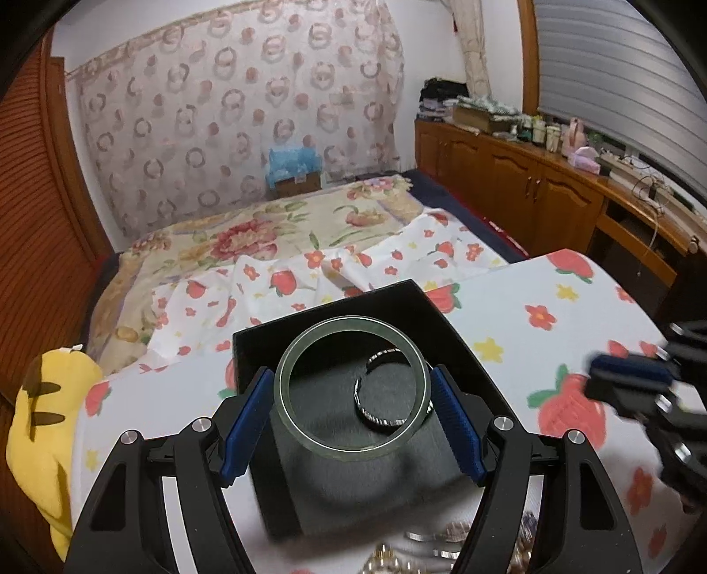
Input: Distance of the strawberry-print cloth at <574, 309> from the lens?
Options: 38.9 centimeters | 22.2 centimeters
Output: 22.2 centimeters
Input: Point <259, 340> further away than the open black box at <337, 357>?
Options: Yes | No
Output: No
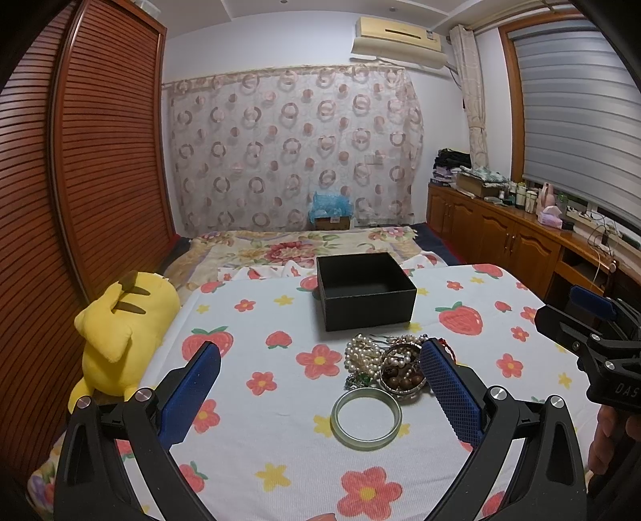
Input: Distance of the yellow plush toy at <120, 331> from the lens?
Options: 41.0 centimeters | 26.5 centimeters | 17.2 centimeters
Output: 41.0 centimeters
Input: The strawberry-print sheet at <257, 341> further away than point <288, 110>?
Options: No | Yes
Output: No
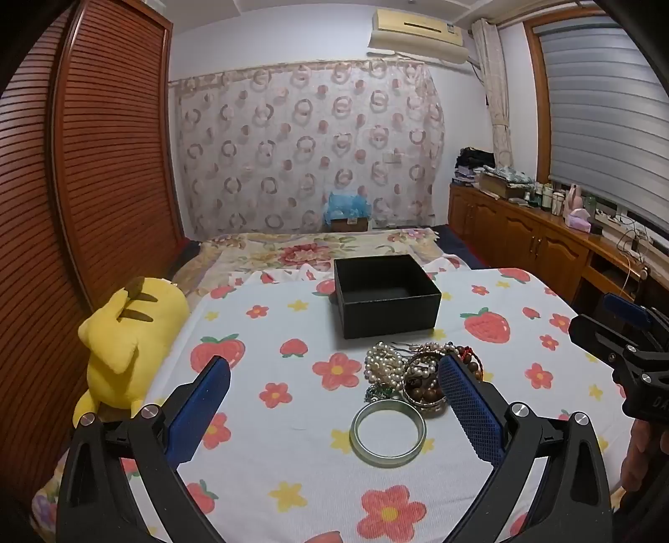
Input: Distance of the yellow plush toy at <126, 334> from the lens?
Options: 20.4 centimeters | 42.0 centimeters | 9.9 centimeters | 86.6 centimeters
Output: 42.0 centimeters
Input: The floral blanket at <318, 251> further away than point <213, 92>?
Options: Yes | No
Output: No
